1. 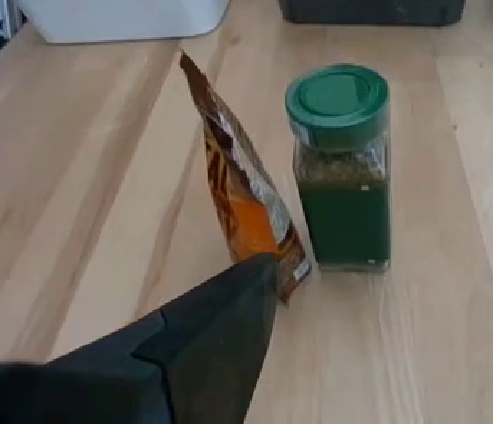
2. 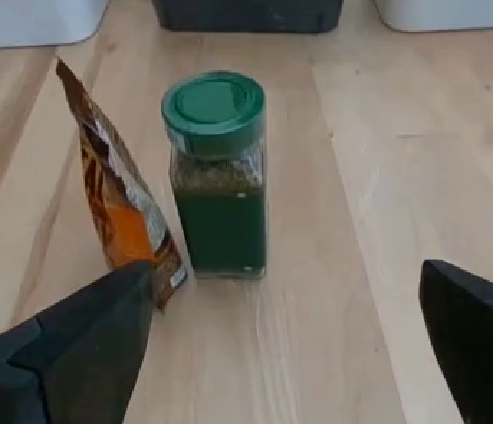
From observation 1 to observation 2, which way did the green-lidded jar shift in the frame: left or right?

left

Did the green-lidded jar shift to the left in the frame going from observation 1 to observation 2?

yes

